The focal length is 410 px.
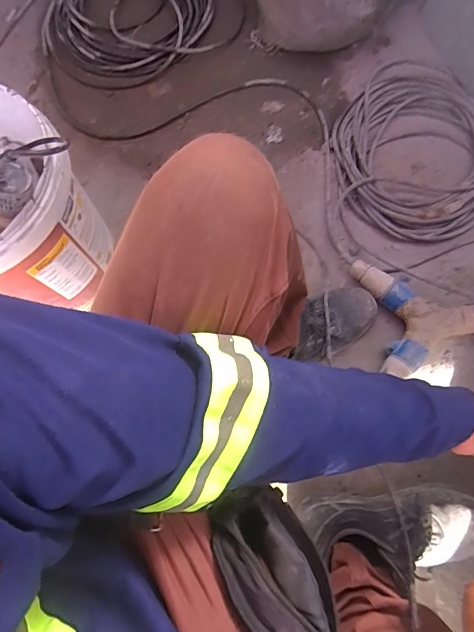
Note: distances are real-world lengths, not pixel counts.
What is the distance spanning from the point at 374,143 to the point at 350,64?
230mm

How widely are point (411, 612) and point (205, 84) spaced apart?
1065 mm

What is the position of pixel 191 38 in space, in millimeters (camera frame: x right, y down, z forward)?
(-113, -694, 1039)

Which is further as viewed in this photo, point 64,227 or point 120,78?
point 120,78

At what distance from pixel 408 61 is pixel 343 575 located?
1038mm

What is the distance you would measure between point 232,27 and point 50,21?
1.514ft

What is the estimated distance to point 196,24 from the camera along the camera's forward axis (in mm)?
1044

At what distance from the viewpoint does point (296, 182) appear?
0.880m

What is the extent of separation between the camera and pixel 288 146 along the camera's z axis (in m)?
0.914

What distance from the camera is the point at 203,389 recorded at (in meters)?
0.258

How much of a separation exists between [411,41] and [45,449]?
1.145 meters

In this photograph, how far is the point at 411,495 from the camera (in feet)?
2.082

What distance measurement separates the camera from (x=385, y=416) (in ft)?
1.111

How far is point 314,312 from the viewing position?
714 millimetres

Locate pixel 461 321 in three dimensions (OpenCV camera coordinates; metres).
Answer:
(0.396, 0.010, 0.716)

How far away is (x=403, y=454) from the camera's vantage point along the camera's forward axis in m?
0.373

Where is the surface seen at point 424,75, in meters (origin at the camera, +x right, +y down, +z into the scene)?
(0.423, -0.541, 0.918)

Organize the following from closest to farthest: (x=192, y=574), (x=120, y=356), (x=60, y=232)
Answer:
(x=120, y=356) → (x=192, y=574) → (x=60, y=232)

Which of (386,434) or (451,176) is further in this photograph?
(451,176)

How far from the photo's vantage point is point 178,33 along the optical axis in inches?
40.17

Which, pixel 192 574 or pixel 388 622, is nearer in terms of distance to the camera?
pixel 192 574

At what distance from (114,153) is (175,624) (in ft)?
3.031

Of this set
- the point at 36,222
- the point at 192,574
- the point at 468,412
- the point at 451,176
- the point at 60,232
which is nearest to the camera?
the point at 192,574
